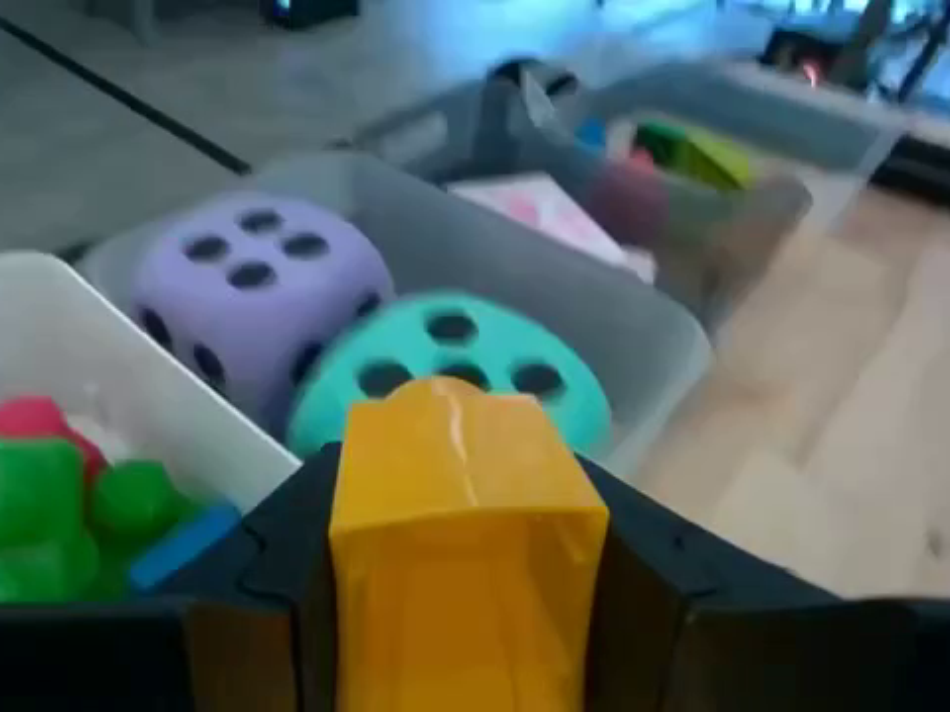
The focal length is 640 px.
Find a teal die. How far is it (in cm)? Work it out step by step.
Location: (438, 335)
Edges: (310, 376), (589, 372)
Span in pixels = √((589 − 310)² + (376 − 372)²) = 279 px
Real span ≈ 8.6 cm
Depth = focal length × real span / span in pixels = 640 × 8.6 / 279 = 19.7 cm
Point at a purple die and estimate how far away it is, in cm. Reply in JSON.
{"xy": [262, 273], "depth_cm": 22.8}
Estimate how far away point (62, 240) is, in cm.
181.1
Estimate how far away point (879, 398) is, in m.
0.315
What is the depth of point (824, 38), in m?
1.866
